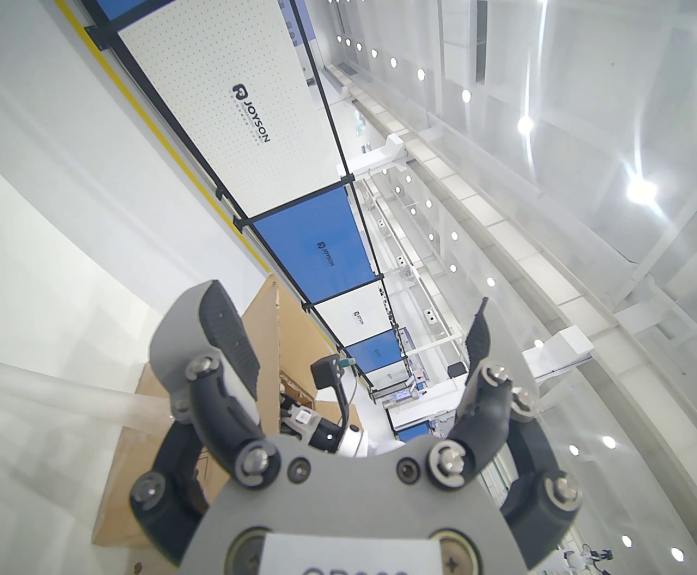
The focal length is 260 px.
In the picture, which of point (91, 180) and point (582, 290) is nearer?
point (91, 180)

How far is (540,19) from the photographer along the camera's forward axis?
391.8 centimetres

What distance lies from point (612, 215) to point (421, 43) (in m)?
6.327

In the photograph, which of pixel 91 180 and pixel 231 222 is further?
pixel 231 222

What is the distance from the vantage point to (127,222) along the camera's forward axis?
3.905 feet

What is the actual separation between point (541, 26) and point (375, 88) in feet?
19.905

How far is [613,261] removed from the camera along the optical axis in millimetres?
4879

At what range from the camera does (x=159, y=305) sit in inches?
47.13

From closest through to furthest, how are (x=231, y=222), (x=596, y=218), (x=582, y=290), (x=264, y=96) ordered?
1. (x=264, y=96)
2. (x=231, y=222)
3. (x=596, y=218)
4. (x=582, y=290)

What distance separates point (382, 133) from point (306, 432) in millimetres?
9835

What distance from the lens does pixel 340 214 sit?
2.644 m

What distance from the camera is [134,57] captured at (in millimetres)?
1444

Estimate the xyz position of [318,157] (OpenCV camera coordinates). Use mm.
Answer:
(-307, -1104, 2182)

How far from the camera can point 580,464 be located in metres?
5.862

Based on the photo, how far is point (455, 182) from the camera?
24.758 feet

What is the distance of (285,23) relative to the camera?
151.3 cm

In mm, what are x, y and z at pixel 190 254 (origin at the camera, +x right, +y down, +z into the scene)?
(-1019, -206, 1580)

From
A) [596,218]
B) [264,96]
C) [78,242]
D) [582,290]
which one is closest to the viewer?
[78,242]

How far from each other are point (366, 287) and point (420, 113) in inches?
289.39

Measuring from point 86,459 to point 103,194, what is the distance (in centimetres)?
132.5

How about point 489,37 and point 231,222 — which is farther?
point 489,37

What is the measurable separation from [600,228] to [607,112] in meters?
2.167

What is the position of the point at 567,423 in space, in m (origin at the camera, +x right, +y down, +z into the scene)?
(5.281, 3.391, 6.105)
